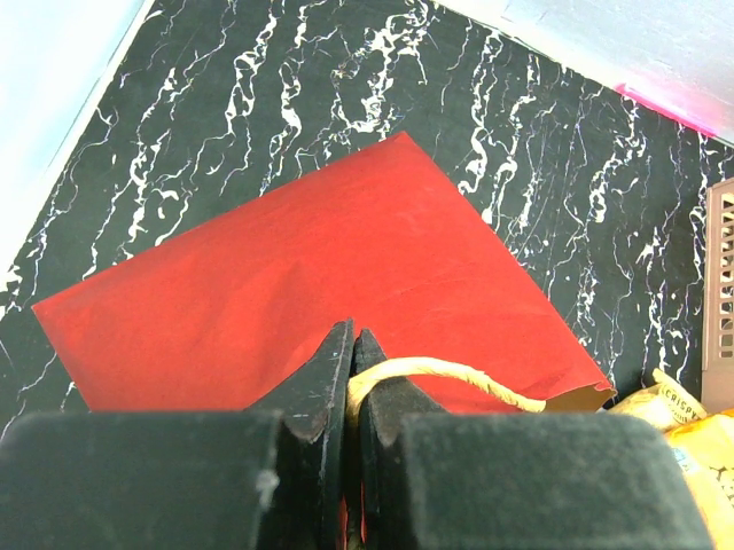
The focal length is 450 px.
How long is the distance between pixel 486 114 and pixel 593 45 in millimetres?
184

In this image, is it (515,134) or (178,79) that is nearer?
(178,79)

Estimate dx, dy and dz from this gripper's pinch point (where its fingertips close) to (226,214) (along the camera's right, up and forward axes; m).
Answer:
(-0.127, 0.081, 0.288)

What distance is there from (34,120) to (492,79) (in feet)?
1.630

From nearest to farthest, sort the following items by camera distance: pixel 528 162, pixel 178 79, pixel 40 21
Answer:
1. pixel 40 21
2. pixel 178 79
3. pixel 528 162

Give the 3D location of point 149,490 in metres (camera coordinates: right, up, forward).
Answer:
(-0.014, -0.014, 0.030)

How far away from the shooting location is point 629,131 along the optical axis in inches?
23.52

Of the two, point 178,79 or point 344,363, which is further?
point 178,79

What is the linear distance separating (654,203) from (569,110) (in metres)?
0.165

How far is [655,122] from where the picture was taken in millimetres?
613

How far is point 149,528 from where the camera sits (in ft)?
0.094

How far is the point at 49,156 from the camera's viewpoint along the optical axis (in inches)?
16.25

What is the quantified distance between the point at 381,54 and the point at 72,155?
0.348m

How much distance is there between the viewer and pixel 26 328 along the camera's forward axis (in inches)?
15.07

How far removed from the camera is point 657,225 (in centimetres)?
57.6

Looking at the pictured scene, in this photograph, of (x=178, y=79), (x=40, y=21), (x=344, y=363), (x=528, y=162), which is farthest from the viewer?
(x=528, y=162)

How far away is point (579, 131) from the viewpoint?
0.577 metres

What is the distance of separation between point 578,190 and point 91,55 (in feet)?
1.837

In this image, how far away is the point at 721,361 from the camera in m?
0.527

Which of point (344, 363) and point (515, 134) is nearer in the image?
point (344, 363)

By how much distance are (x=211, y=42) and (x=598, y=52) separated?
1.597 feet

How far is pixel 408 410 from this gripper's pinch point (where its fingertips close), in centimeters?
6.9

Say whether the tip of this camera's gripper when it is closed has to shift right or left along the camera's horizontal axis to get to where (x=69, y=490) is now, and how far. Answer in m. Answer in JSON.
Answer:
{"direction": "left", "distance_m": 0.018}

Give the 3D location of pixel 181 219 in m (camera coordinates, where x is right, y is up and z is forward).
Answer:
(-0.171, 0.057, 0.433)

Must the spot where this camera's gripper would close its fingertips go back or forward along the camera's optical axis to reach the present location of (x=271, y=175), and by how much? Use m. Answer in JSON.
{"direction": "forward", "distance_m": 0.314}

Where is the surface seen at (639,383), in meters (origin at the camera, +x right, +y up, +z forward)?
(0.329, -0.123, 0.521)

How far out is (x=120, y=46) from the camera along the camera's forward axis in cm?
45.2
